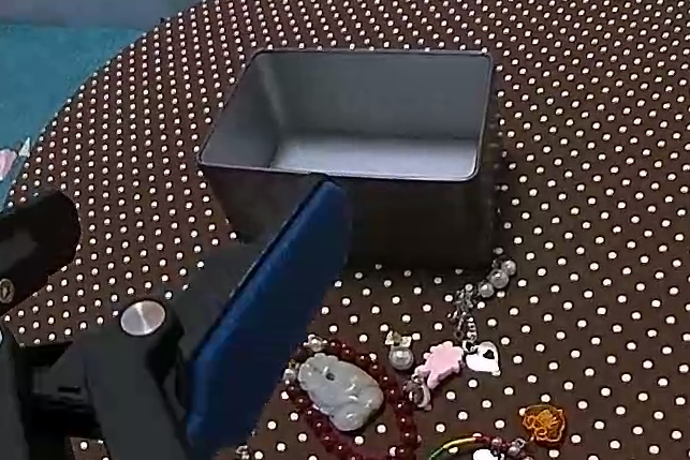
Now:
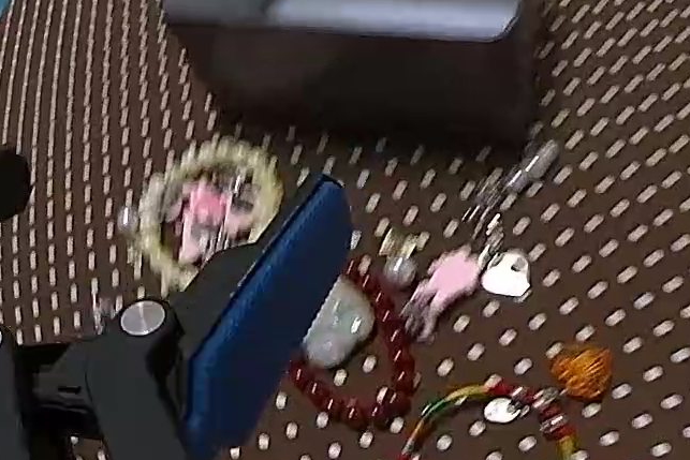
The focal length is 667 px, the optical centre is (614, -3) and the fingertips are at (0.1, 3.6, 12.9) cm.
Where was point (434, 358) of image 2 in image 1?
[431, 421]
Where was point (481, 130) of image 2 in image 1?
[454, 255]
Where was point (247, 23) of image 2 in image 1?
[261, 168]
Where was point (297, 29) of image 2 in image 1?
[303, 173]
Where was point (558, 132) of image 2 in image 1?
[516, 252]
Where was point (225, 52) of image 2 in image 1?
[244, 190]
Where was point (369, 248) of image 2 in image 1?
[375, 345]
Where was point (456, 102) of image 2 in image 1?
[434, 233]
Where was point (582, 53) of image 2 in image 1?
[534, 186]
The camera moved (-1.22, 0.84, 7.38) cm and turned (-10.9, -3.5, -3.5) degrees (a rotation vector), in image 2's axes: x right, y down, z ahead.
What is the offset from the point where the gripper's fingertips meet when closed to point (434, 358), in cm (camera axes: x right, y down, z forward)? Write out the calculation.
In image 1: (431, 421)
Lens distortion: too large to triangulate
Estimated depth ~ 18.3 cm
Right of the camera ~ -5.7 cm
Down from the camera ~ 11.4 cm
From the fingertips = (right, down, depth) - fingertips = (-5.7, 11.4, 18.3) - (0.1, 3.6, 12.9) = (-5.8, 7.8, 5.4) cm
Between the fingers? no
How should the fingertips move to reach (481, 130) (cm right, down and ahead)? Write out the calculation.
In image 1: (454, 255)
Lens distortion: too large to triangulate
Estimated depth ~ 23.7 cm
Right of the camera ~ -4.9 cm
Down from the camera ~ 4.9 cm
From the fingertips = (right, down, depth) - fingertips = (-4.9, 4.9, 23.7) - (0.1, 3.6, 12.9) = (-5.0, 1.3, 10.8) cm
Between the fingers? no
